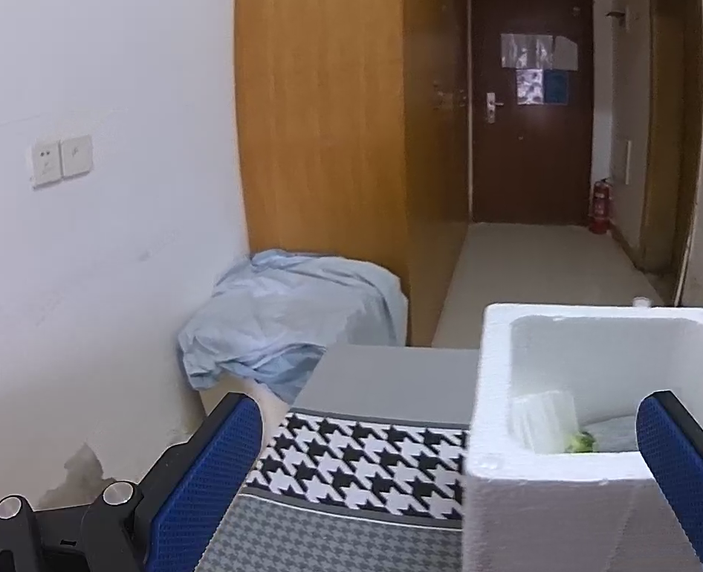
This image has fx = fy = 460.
What's the range from the camera to point <695, 251>? Answer in cm. No need to be exact. Write numbers in words.
one hundred sixty-eight centimetres
distance camera the box seen at <594, 533>
Answer in cm. No need to be exact. Write numbers in words.
sixteen centimetres
How far do you reckon the box seen at <594, 533> is from point <502, 152>? Answer in cm. No need to be exact. Write numbers in words.
three hundred seventy-five centimetres
Distance of point <69, 317> relative to point <132, 103>? Answer in cm. No need to be exact. Write numbers in words.
fifty-three centimetres
